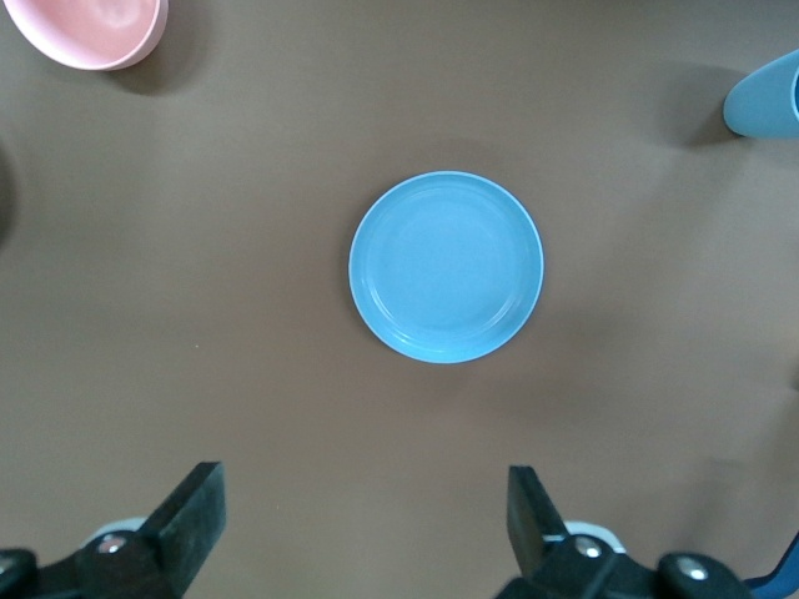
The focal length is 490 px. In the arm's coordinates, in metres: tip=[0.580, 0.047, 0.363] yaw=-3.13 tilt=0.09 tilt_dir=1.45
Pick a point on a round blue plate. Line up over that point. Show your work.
Round blue plate: pixel (447, 255)
Going straight down, the gripper lands at: (392, 290)
Offset right in the image ≈ 0.058 m
Offset up in the image ≈ 0.037 m
Image right, in the arm's axes = (cos(yaw), sin(yaw)) = (cos(-3.13), sin(-3.13)) = (-1.000, -0.012)
Image up, in the arm's axes = (-sin(yaw), cos(yaw)) = (0.012, -1.000)
Move = offset right × image right + offset up × image up = 0.058 × (-1.000, -0.012) + 0.037 × (0.012, -1.000) = (-0.058, -0.038) m
New position = tip + move = (0.580, 0.047) + (-0.058, -0.038) = (0.522, 0.009) m
Length of the move = √((-0.058)² + (-0.038)²) = 0.069 m
Lined up to begin with (within 0.02 m)? 0.069 ≥ 0.02, so no
